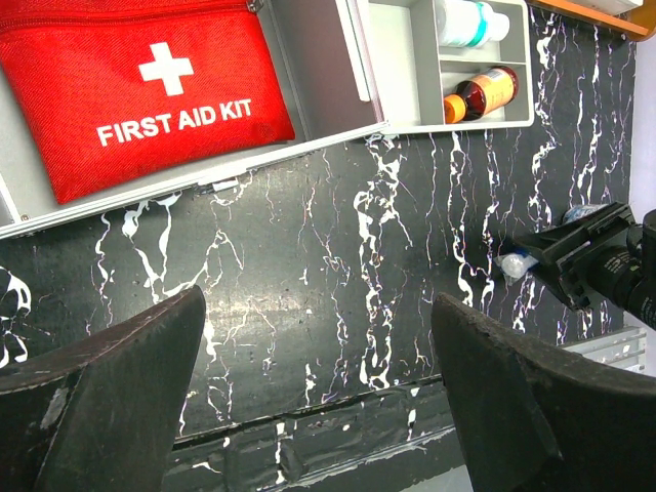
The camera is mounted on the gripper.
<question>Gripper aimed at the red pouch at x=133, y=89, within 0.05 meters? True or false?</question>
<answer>False.</answer>
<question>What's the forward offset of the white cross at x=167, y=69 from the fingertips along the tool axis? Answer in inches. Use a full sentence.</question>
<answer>In the pointing direction, the distance still to close between the jaws and the white cross at x=167, y=69 is 7.8 inches.</answer>
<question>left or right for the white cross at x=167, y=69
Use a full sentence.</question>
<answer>To reach the white cross at x=167, y=69, the hand has to go left.</answer>
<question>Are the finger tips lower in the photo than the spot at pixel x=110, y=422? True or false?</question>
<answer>False.</answer>
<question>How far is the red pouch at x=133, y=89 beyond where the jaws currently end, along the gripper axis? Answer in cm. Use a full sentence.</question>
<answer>The forward distance from the fingertips along the gripper's axis to the red pouch at x=133, y=89 is 17.7 centimeters.</answer>
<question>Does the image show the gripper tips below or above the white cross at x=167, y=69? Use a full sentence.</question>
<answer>The gripper tips appear below the white cross at x=167, y=69 in the image.</answer>
